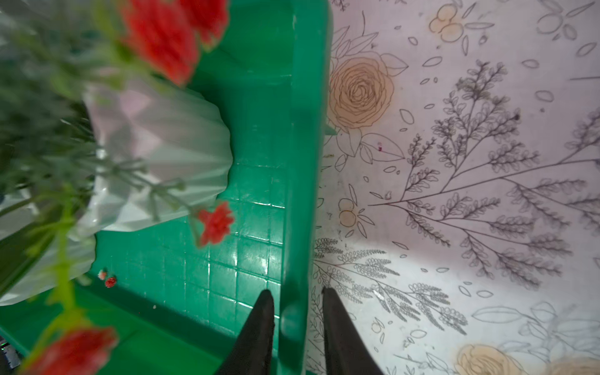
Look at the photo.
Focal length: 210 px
Which of the point at (155, 232) and the point at (347, 91) is the camera farther from?
A. the point at (347, 91) B. the point at (155, 232)
B
Estimate depth: the point at (402, 189).
A. 214 millimeters B. 374 millimeters C. 655 millimeters D. 122 millimeters
D
Looking at this photo, what's the depth of the point at (493, 335)?
A. 113 millimeters B. 54 millimeters
A
Depth of the point at (470, 24) from the viewer?
A. 58 millimeters B. 105 millimeters
B
From this vantage point, how far off is the point at (320, 239)?
A. 674 millimeters B. 311 millimeters C. 144 millimeters
C
What's the distance from my viewpoint to the point at (432, 249)?
A. 241 millimeters B. 985 millimeters C. 119 millimeters D. 488 millimeters
C
